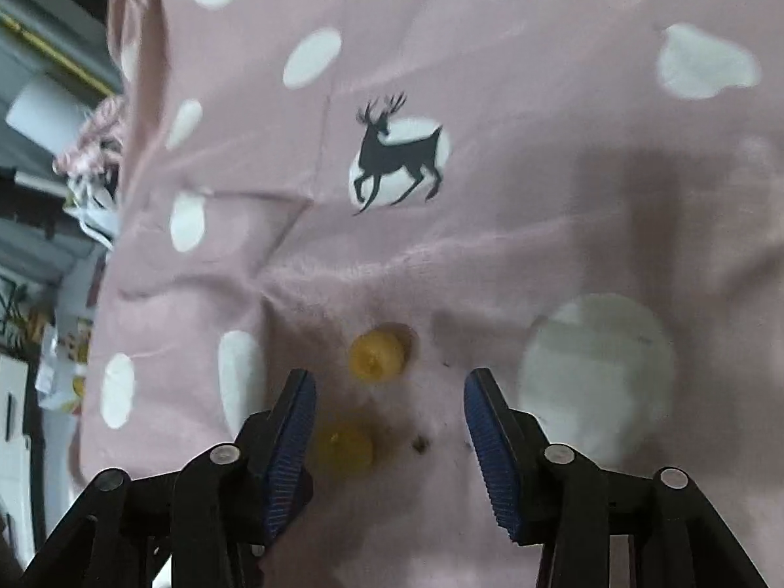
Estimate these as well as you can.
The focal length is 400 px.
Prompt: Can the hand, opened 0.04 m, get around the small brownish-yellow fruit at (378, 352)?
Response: Yes

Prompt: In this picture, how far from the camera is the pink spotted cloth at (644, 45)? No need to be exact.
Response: 0.17 m

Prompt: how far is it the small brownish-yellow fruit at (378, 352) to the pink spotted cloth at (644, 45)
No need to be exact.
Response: 0.23 m

